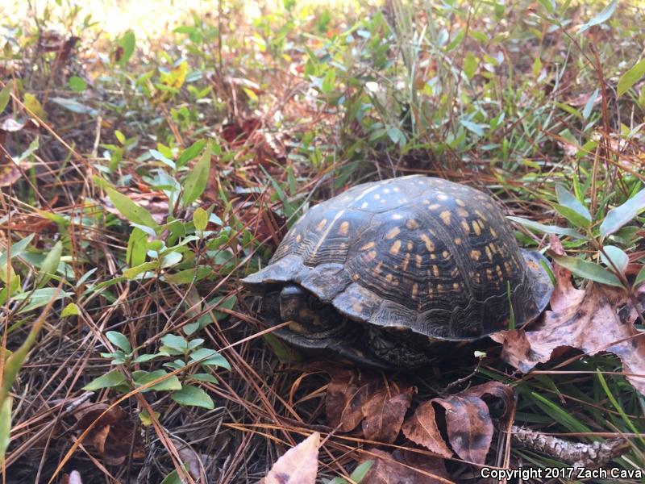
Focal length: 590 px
What distance is the fallen oak leaf near column 468, row 426 from the camera at (cm)? Reply in plain English.

Close to 23.2 centimetres.

depth from camera for the brown stick near column 570, row 448
Answer in cm. Reply in plain English.

Roughly 21.7 centimetres from the viewpoint.

What's the depth of the small green plant near column 162, row 376 in this frame (cm)? Reply in plain English.

About 23.6 centimetres.

